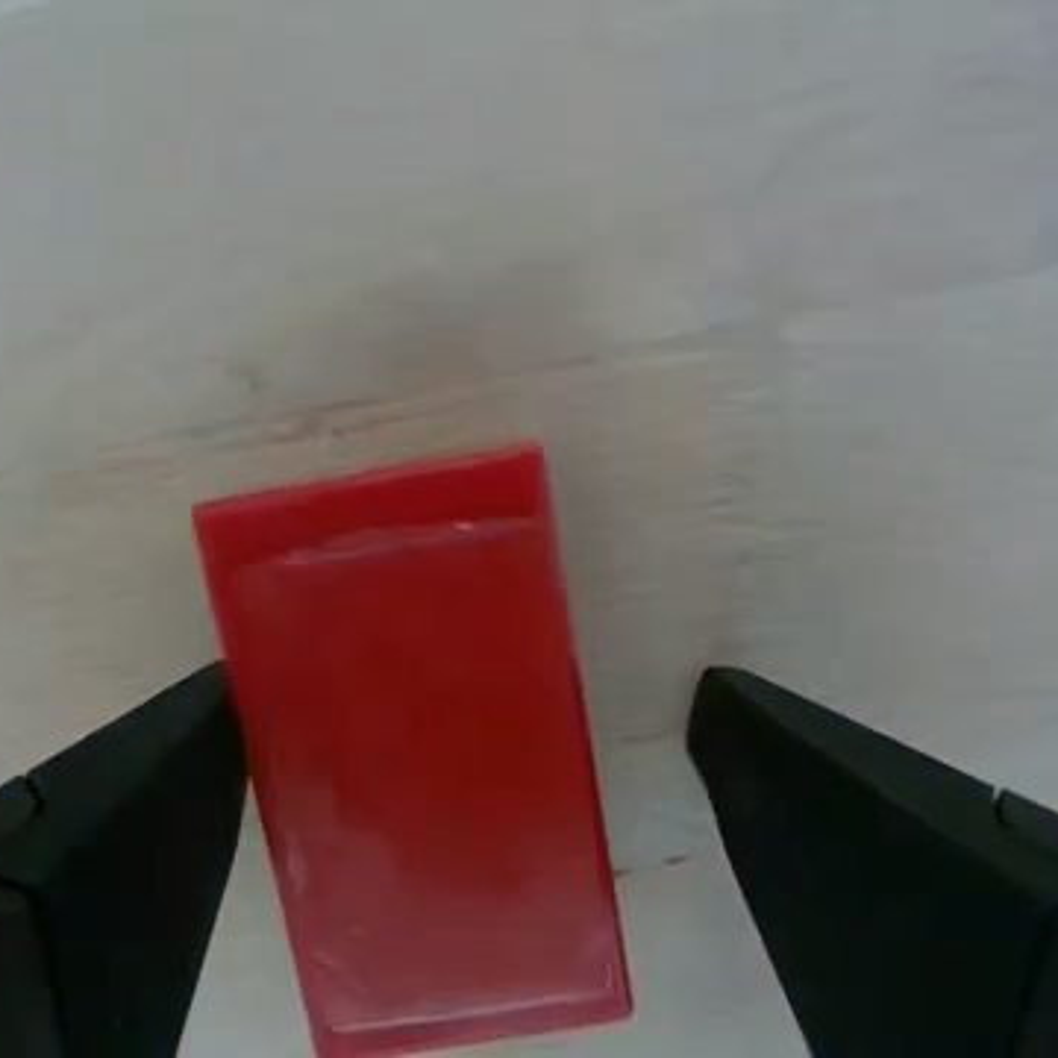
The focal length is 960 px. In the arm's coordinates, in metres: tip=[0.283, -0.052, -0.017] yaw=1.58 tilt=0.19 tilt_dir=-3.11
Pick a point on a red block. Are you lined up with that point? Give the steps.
Red block: at (415, 739)
Going straight down, the gripper lands at: (475, 705)
Gap right in the picture ≈ -0.008 m
Gap up in the picture ≈ 0.006 m (measured parallel to the ground, though from here the point appears below the landing spot)
Picture right, in the arm's axes = (cos(yaw), sin(yaw)) = (cos(1.58), sin(1.58)) = (-0.009, 1.000)
Picture up, in the arm's axes = (-sin(yaw), cos(yaw)) = (-1.000, -0.009)
Move = gap right * picture right + gap up * picture up = -0.008 * (-0.009, 1.000) + 0.006 * (-1.000, -0.009) = (-0.006, -0.008) m
New position = tip + move = (0.283, -0.052) + (-0.006, -0.008) = (0.277, -0.060) m
Distance to move = sqrt((-0.006)^2 + (-0.008)^2) = 0.010 m
Lined up (within 0.02 m)? 0.010 < 0.02, so yes
